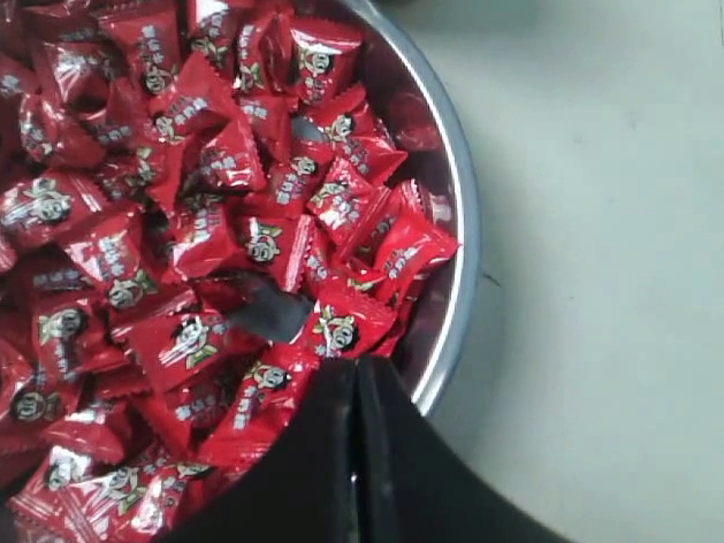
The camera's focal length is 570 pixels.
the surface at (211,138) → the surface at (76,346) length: 4 inches
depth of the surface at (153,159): 7 inches
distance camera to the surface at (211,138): 9 inches
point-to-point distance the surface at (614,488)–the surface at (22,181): 10 inches
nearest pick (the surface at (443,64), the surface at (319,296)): the surface at (319,296)
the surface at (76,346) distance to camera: 7 inches
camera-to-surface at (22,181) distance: 8 inches
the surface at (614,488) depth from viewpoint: 8 inches
